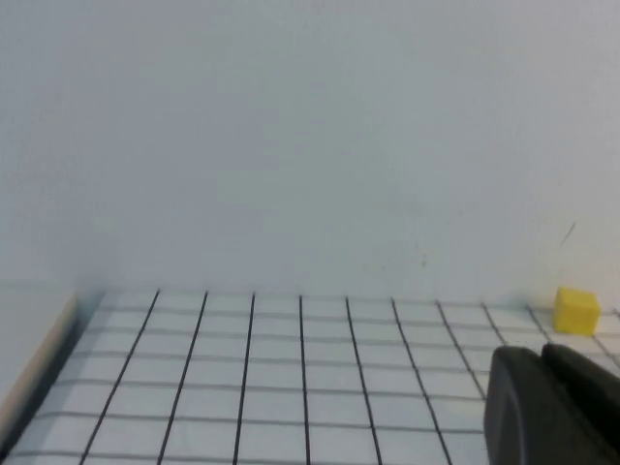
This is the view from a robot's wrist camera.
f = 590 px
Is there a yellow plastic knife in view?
No.
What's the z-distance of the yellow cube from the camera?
About 55 centimeters.
